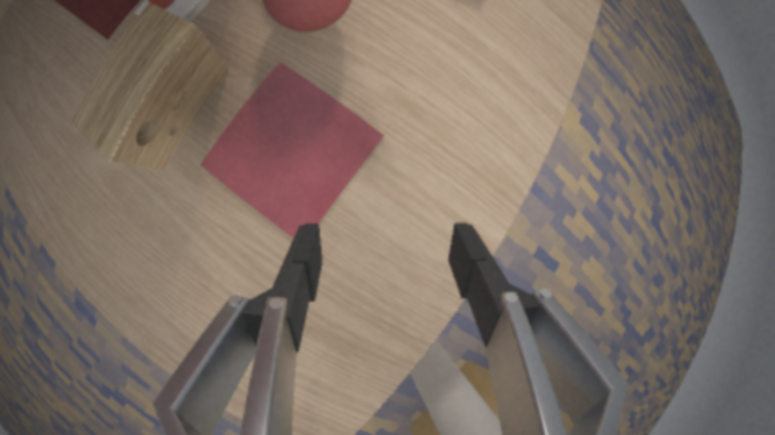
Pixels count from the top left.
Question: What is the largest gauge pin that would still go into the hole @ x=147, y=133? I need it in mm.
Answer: 19

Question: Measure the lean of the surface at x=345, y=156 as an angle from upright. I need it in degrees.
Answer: 90

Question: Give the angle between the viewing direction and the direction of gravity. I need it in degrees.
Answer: 11

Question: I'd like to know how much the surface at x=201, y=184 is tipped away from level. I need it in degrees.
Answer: 0

